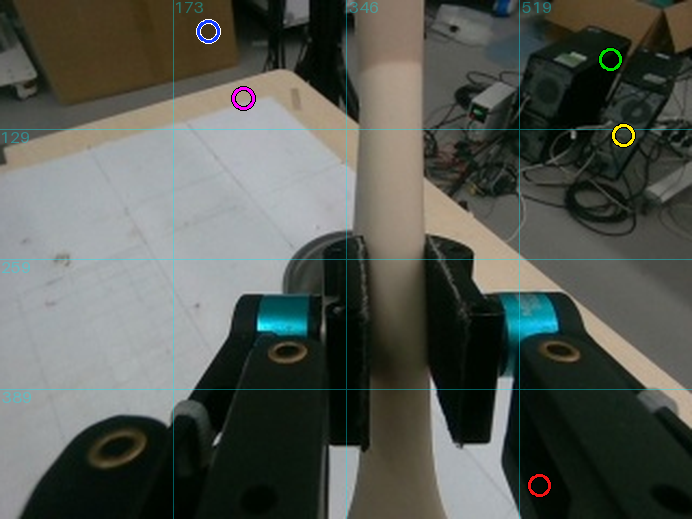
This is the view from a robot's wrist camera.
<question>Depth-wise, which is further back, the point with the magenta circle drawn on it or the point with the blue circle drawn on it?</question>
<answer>The point with the blue circle drawn on it.</answer>
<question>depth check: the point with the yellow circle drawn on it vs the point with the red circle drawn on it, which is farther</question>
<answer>The point with the yellow circle drawn on it.</answer>
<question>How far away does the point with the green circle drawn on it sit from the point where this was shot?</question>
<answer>1.54m.</answer>
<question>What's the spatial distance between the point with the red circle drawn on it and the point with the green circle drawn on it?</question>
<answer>1.83m.</answer>
